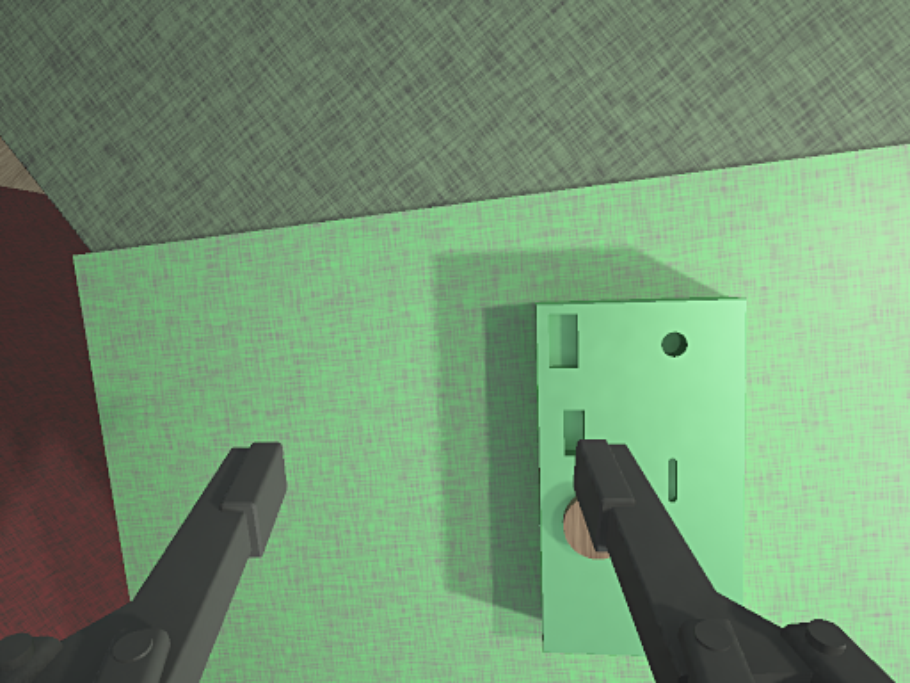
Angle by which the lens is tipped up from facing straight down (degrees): 9 deg
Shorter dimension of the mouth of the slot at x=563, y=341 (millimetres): 15mm
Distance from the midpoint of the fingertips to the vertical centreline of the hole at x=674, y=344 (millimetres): 92mm
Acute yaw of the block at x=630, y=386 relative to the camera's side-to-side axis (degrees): 88 deg
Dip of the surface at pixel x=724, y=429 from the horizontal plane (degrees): 0 deg
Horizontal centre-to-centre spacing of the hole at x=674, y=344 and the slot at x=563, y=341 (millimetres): 55mm
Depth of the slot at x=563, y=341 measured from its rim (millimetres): 9mm
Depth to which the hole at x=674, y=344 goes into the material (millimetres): 16mm
